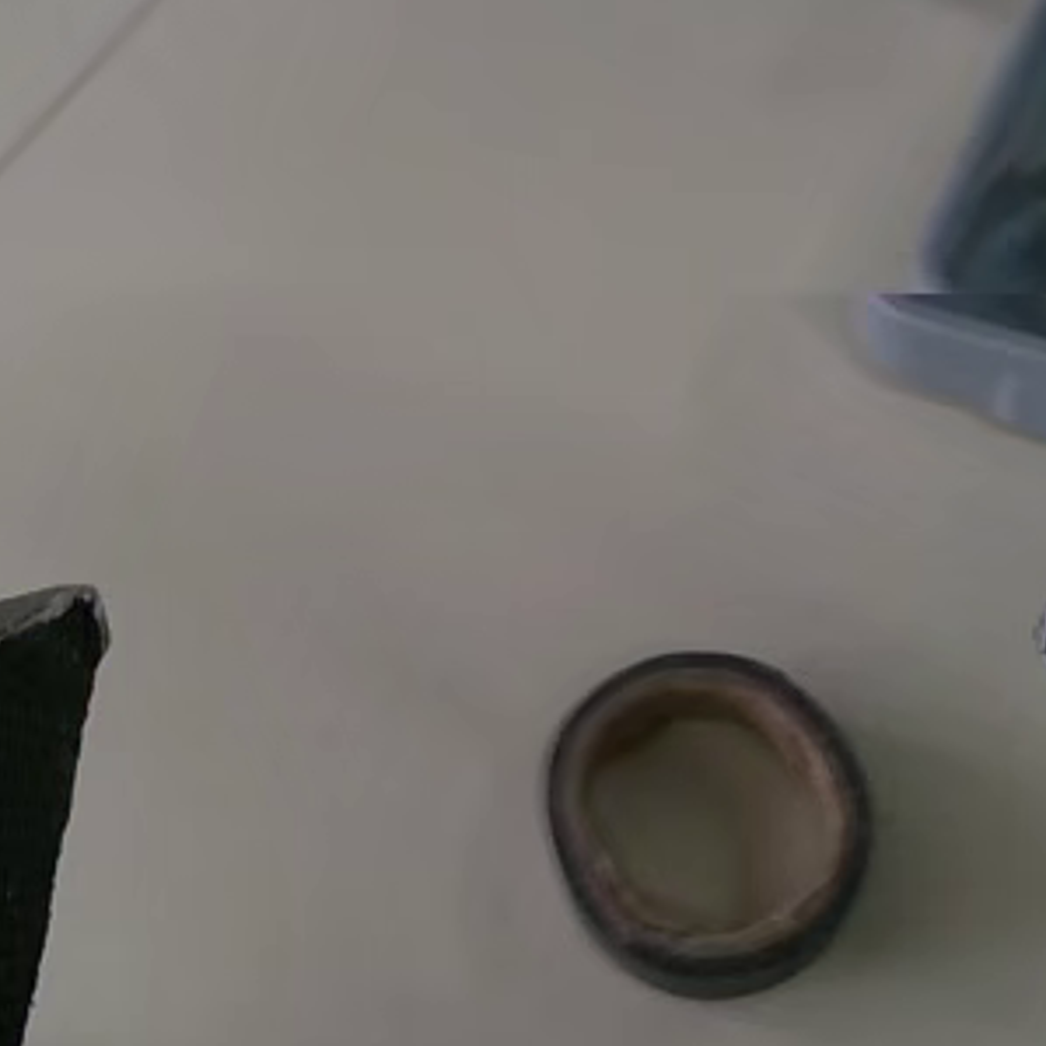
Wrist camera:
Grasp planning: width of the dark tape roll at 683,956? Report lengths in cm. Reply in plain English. The width across the dark tape roll at 683,956 works out to 4.0 centimetres.
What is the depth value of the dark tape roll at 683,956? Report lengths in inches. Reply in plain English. Measured from the camera, the dark tape roll at 683,956 is 6.6 inches away.
